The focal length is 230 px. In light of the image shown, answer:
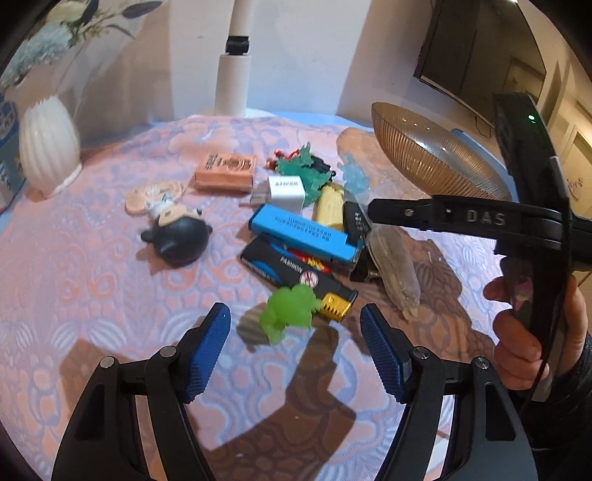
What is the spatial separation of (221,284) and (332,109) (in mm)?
451

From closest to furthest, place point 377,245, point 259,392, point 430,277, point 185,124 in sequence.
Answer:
point 259,392 → point 377,245 → point 430,277 → point 185,124

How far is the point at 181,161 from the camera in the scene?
0.216m

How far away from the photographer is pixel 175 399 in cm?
4.9

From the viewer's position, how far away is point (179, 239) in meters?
0.125

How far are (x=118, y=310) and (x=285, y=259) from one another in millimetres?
120

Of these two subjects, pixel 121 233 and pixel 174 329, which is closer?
pixel 174 329

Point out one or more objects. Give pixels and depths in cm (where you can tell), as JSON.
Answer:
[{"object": "dark screen", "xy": [477, 56]}, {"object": "black lighter", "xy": [300, 276], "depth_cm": 13.7}, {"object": "translucent green frog-like toy", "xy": [291, 309], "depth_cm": 10.3}, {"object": "blue box", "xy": [307, 233], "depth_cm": 15.5}, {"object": "worktop", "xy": [111, 296], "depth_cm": 11.6}, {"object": "orange packet", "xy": [226, 172], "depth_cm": 18.8}]

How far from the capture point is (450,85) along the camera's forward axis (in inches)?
12.51

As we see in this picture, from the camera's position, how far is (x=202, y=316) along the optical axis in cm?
12.7

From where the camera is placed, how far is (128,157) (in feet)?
0.672

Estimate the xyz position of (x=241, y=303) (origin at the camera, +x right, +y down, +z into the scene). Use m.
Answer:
(-0.033, 0.035, 0.137)

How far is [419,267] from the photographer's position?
0.606 ft

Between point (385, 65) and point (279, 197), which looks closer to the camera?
point (279, 197)

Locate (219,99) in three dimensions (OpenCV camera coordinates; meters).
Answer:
(-0.107, -0.212, 0.264)

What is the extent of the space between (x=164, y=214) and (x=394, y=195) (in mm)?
241

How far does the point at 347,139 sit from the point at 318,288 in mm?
273

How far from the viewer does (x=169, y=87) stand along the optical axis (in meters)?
0.272
